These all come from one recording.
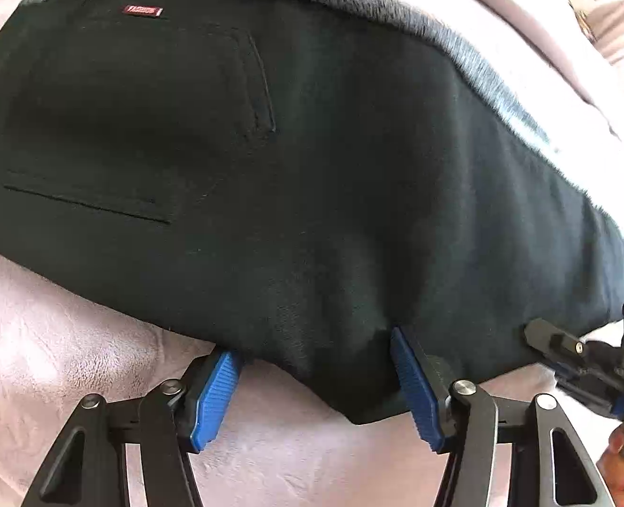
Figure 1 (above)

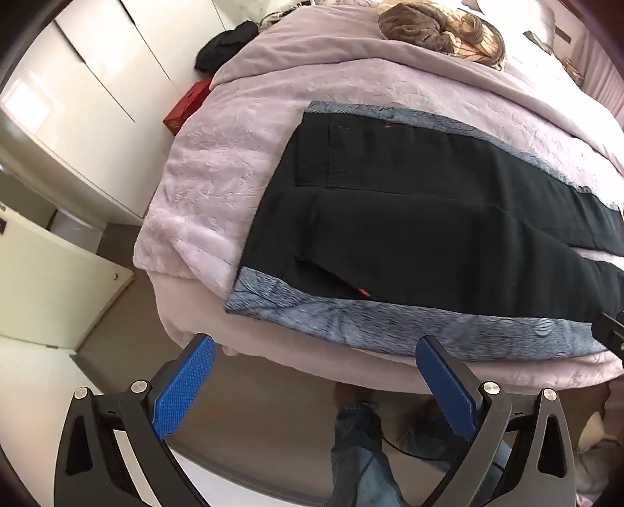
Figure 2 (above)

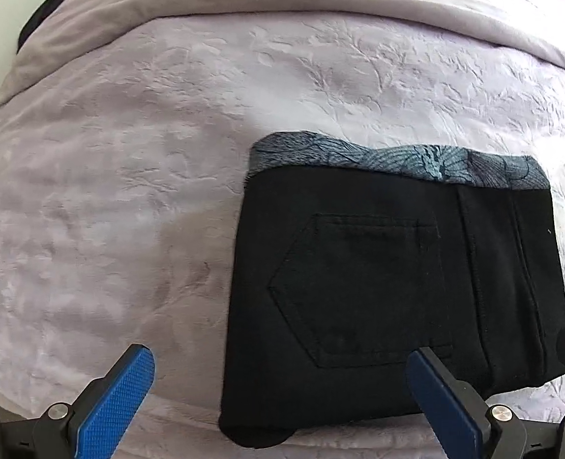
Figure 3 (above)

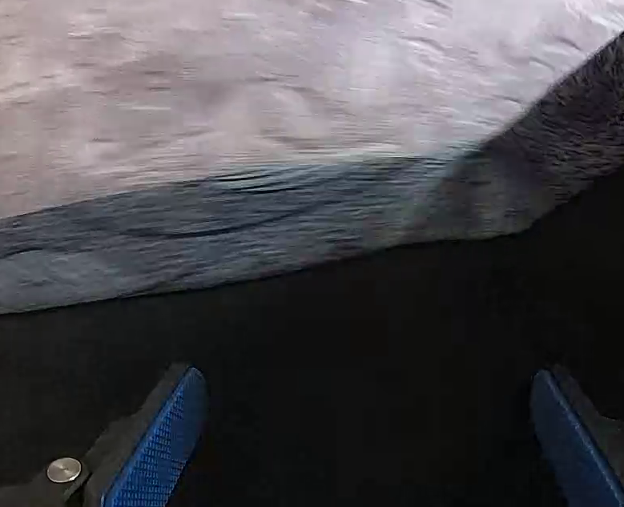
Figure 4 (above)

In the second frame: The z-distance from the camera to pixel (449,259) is 0.23 meters.
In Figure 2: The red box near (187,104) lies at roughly 0.95 meters from the camera.
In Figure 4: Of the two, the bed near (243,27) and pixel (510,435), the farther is the bed near (243,27).
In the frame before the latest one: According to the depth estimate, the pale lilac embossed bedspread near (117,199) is 0.29 meters from the camera.
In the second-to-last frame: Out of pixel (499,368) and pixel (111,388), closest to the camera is pixel (111,388).
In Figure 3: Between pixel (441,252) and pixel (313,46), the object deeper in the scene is pixel (313,46).
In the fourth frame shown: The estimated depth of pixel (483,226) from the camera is 0.16 meters.
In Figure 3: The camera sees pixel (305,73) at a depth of 0.33 meters.
